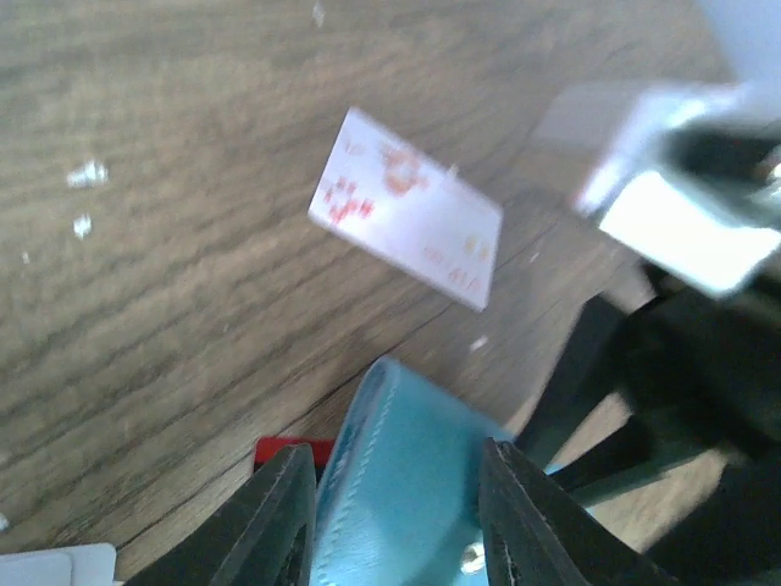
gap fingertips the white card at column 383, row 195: 4.8 in
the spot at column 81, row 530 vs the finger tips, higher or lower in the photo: lower
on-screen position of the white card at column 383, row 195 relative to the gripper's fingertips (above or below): above
